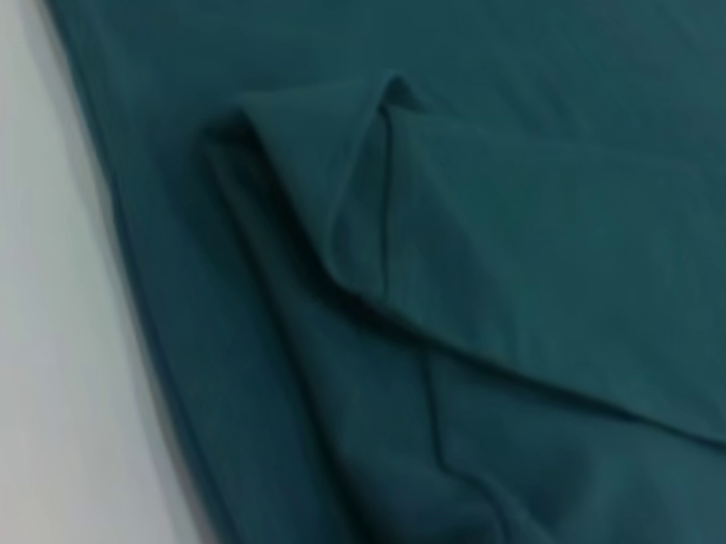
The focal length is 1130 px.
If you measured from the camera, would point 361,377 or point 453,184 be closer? point 361,377
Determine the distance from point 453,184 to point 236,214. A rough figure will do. roughly 70 millimetres
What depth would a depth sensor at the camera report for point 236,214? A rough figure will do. roughly 274 millimetres
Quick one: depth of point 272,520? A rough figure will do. roughly 230 millimetres
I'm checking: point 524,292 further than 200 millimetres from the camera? yes
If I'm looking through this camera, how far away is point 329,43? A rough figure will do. roughly 348 millimetres
